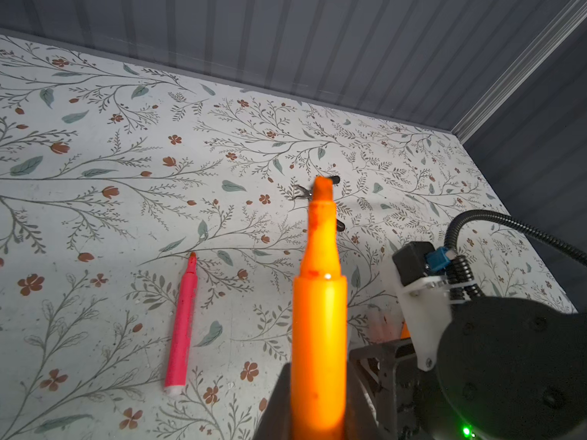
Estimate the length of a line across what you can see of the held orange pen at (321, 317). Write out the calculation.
True span ≈ 1.5 cm
Edges: (292, 317), (346, 317)
Apparent span = 346 − 292 = 54 px
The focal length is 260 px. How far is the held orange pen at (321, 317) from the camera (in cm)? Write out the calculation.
Distance = focal length × true span ÷ apparent span = 260 × 1.5 ÷ 54 = 7.2 cm
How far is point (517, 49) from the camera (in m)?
0.61
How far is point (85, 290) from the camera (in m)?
0.23
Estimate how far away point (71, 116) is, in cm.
31.1
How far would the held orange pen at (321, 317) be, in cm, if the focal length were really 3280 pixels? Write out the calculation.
Distance = focal length × true span ÷ apparent span = 3280 × 1.5 ÷ 54 = 91.1 cm
